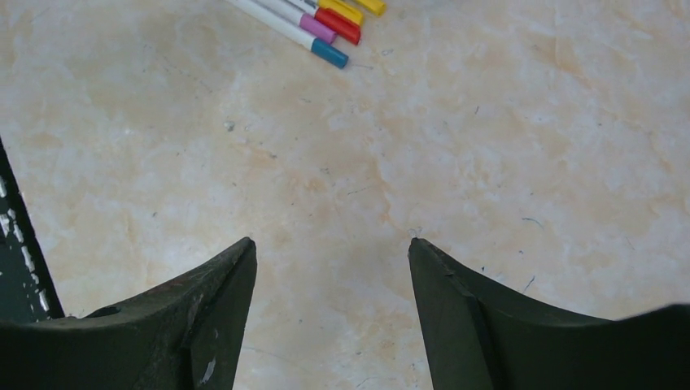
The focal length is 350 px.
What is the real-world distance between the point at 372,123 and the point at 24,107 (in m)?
0.28

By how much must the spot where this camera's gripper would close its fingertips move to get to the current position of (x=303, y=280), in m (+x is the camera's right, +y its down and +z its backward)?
(-0.028, 0.044, -0.122)

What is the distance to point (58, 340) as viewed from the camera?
0.144 ft

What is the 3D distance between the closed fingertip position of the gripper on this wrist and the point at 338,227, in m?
0.13

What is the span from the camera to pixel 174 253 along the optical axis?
26.7cm

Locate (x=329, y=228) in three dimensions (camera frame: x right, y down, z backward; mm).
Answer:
(-12, 25, -277)

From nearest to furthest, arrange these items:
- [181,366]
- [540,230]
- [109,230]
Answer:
[181,366]
[109,230]
[540,230]

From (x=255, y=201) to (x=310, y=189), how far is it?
0.143 feet

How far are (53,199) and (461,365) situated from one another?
0.31m

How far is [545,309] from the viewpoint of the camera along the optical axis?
7.8cm

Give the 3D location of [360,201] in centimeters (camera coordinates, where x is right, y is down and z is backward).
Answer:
(1.2, 0.4, -28.2)

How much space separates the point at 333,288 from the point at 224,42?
0.723 feet

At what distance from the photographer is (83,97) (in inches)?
10.93

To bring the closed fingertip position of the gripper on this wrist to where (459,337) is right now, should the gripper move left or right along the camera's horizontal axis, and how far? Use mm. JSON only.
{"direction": "right", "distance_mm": 33}

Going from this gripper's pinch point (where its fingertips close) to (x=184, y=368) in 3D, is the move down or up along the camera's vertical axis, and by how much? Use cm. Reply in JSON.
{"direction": "down", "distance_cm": 1.8}

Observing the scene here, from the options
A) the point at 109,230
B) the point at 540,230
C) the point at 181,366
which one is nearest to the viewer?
the point at 181,366

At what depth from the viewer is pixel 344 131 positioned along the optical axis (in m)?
0.29

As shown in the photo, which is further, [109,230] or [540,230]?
[540,230]

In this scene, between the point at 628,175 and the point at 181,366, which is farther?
the point at 628,175

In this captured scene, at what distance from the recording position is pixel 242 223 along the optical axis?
27.3 centimetres

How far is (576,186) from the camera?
0.969 feet

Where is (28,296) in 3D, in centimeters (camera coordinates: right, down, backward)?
(-23.2, 7.3, -25.5)

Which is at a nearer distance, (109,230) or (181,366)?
(181,366)

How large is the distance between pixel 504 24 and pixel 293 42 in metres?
0.19

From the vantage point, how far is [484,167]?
29.2cm

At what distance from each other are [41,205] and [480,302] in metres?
0.32

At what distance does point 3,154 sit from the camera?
26.8cm
